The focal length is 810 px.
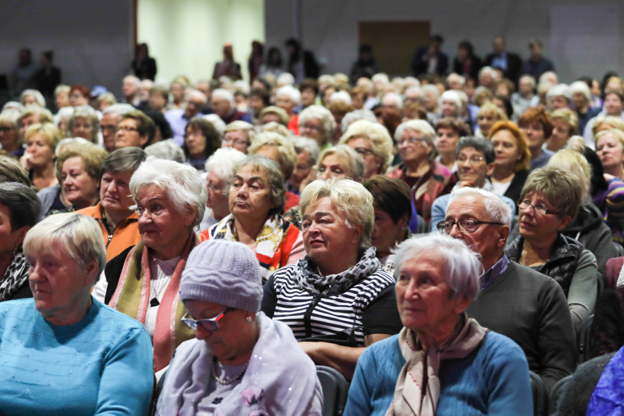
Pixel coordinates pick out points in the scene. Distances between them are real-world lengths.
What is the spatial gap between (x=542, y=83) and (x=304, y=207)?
10.3 metres

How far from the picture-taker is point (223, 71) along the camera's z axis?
1691cm

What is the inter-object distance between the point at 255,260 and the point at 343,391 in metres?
0.58

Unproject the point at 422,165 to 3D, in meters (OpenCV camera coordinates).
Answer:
(0.86, -0.33, 6.31)

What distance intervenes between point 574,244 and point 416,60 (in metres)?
13.1

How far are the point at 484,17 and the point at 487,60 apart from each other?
1.44 meters

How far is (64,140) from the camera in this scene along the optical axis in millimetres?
6201

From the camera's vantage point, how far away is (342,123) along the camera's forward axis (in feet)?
26.3

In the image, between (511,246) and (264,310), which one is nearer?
(264,310)

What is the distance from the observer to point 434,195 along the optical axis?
5854 millimetres

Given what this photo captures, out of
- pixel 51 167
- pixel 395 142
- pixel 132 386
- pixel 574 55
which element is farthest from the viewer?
pixel 574 55

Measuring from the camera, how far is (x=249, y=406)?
2.37 metres

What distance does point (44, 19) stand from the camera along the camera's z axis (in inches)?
719

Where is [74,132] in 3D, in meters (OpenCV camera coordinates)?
(-2.24, -0.71, 7.66)

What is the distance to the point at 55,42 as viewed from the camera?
18353mm

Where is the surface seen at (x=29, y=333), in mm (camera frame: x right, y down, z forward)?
(-936, 416, 2690)

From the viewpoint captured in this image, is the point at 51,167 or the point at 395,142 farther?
the point at 395,142

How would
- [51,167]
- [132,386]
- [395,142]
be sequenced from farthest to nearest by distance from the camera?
1. [395,142]
2. [51,167]
3. [132,386]

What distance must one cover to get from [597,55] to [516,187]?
40.1ft

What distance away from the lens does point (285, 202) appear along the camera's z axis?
16.2ft

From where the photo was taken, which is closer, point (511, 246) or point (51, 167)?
point (511, 246)

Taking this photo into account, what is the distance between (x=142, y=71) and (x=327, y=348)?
50.5ft

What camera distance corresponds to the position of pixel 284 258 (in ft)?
13.5
